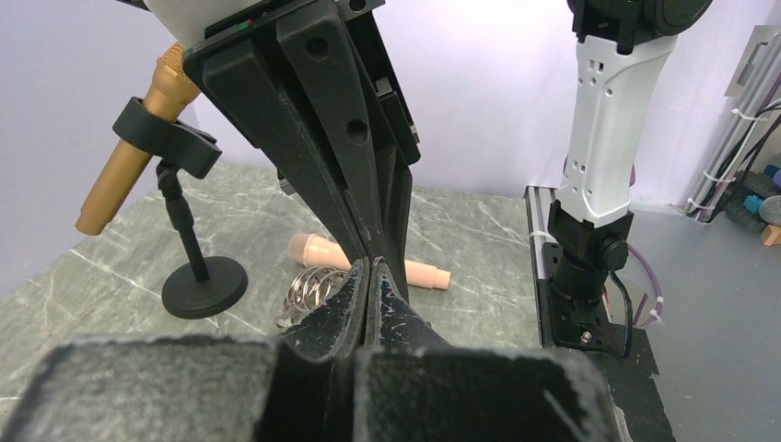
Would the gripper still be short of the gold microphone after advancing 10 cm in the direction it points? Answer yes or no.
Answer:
yes
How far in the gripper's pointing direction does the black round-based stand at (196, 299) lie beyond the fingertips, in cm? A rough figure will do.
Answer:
17 cm
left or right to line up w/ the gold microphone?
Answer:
left
